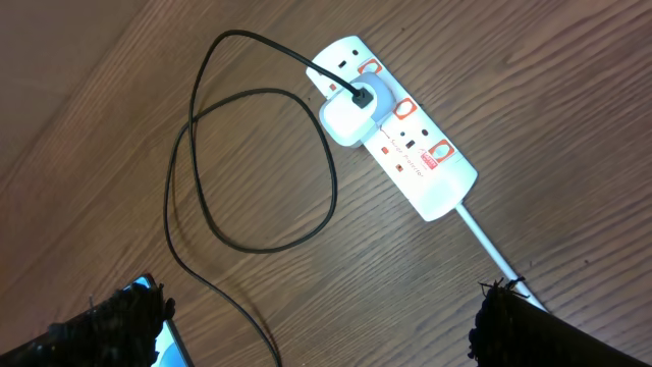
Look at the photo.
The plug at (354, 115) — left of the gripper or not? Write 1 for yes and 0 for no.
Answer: 0
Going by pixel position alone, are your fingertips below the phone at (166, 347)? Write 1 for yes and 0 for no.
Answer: 0
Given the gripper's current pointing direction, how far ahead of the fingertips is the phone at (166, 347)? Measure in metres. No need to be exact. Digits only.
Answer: 0.23
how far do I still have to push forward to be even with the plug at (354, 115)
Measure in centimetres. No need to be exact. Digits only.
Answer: 23
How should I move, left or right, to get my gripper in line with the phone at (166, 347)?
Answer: left
